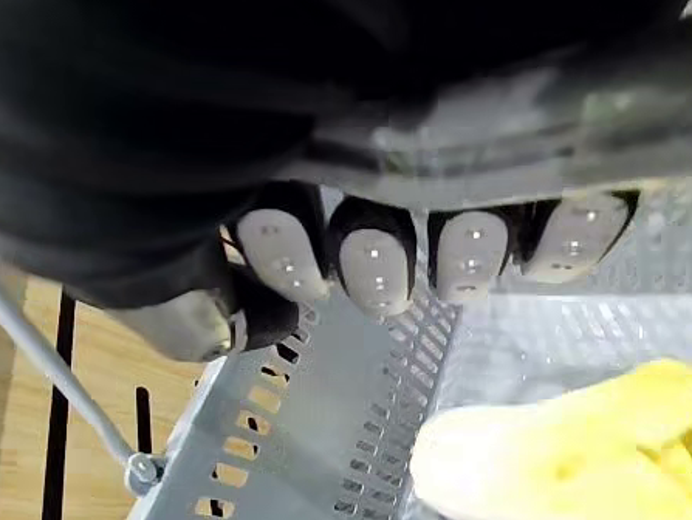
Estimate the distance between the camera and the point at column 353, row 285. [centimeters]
10 cm
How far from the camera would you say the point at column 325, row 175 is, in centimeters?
7 cm
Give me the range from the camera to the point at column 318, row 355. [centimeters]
25 cm
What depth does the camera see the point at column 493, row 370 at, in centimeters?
32 cm
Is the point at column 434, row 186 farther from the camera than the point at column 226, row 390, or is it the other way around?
the point at column 226, row 390
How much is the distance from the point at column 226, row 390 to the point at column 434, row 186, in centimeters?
16 cm
